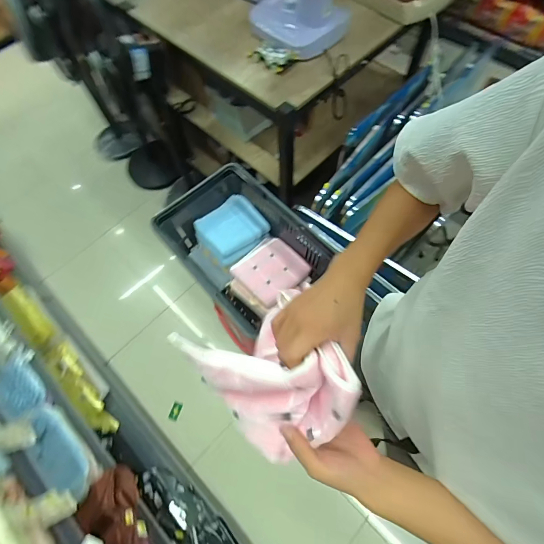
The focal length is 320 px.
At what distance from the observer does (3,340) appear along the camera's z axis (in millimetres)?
1044

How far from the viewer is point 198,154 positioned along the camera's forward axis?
1.758 m

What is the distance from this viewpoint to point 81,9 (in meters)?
0.890

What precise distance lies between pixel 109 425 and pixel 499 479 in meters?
1.358

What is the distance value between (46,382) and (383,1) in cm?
170.8

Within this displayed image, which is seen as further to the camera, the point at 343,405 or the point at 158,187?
the point at 158,187

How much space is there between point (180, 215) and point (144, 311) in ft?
4.132

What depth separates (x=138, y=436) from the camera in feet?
4.399

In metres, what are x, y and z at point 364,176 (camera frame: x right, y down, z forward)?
(0.312, -0.323, 1.068)

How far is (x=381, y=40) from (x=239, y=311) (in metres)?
0.980

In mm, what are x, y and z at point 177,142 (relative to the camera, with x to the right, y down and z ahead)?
(-492, -678, 1646)

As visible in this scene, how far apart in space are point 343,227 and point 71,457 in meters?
1.072

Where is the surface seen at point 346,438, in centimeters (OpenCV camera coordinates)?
(9.0, 20.1, 38.0)

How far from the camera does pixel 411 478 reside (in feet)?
1.179

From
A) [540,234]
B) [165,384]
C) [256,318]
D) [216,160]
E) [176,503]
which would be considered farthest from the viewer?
[216,160]

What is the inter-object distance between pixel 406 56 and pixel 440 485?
110.12 inches

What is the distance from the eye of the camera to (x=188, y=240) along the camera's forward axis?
1074mm

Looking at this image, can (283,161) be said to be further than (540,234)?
Yes

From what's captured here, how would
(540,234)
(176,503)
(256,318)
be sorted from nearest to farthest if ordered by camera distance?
(540,234), (256,318), (176,503)

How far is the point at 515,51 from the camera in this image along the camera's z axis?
6.289 feet

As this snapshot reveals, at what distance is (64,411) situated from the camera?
1.005 metres

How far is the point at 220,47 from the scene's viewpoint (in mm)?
1126
